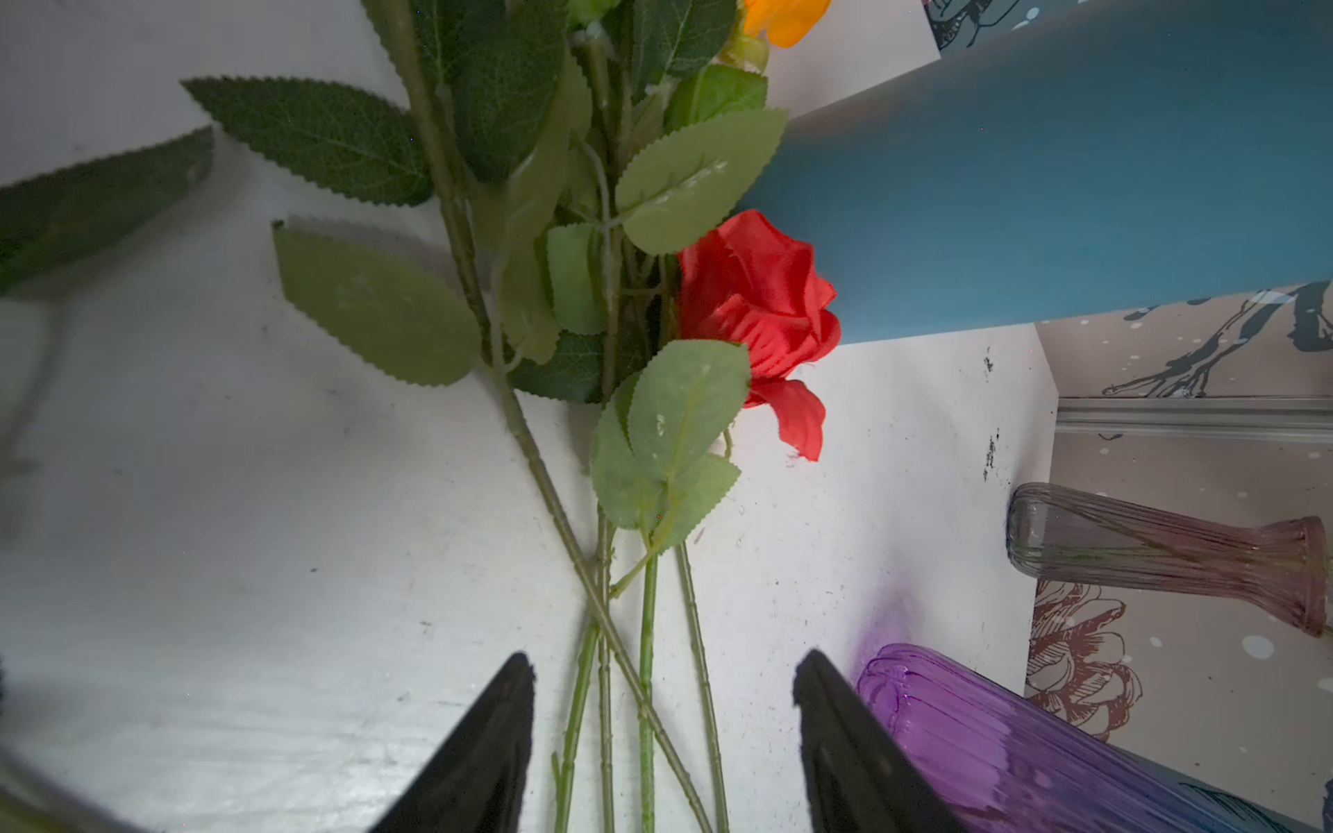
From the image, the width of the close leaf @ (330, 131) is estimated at 0.02 metres.
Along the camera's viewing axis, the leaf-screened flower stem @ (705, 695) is 0.21 metres out.
